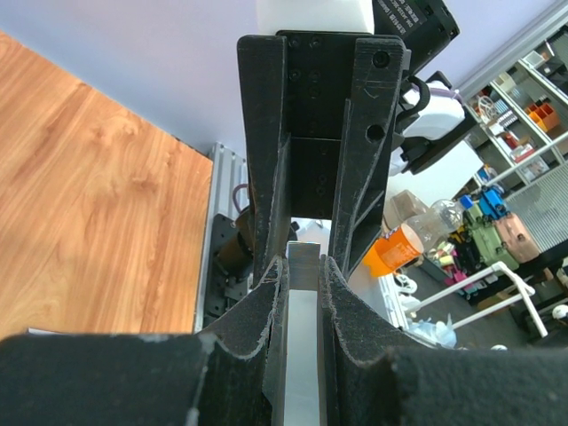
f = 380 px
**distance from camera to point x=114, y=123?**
About 650 millimetres.

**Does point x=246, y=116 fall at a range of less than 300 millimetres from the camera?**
Yes.

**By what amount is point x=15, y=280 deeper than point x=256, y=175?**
About 234 millimetres.

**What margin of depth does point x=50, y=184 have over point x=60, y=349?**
About 468 millimetres.

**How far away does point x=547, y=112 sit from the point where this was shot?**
About 4169 millimetres.

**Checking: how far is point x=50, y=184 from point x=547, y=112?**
About 5051 millimetres.

